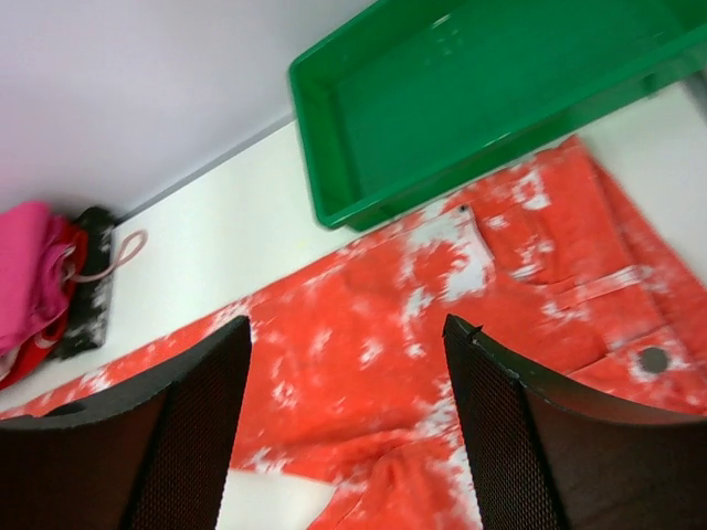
Given 0.28 m, is the point at [397, 119] nearer the camera than that?
[A] Yes
[B] No
Answer: [B]
Given 2 m, is the point at [167, 229] nearer the camera than that?
[A] No
[B] Yes
Answer: [B]
Given 1 m, is the point at [243, 202] nearer the camera than that?
[A] Yes
[B] No
Answer: [A]
